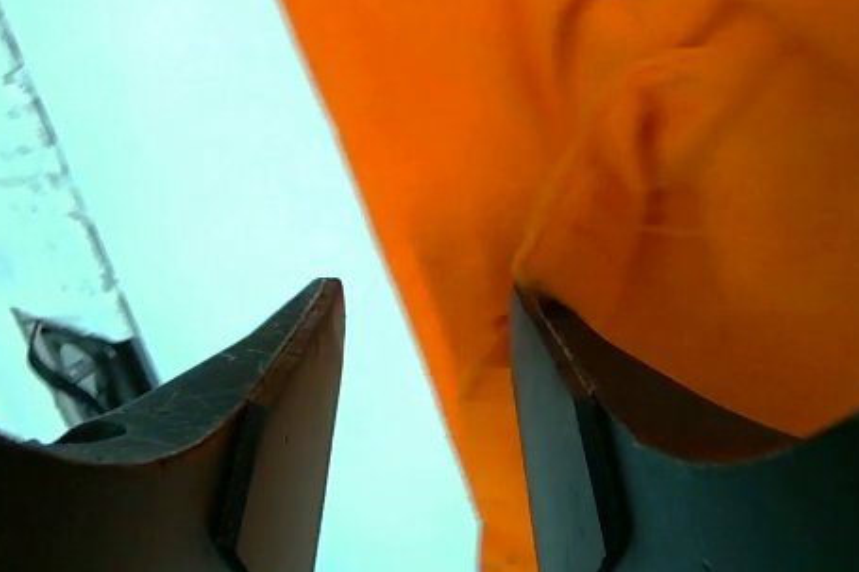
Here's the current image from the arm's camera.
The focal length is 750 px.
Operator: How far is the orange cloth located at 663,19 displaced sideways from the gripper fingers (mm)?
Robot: 40 right
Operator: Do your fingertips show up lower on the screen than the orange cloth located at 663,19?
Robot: yes
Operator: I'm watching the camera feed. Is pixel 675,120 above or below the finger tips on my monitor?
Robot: above
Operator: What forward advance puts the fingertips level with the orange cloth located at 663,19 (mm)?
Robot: 20
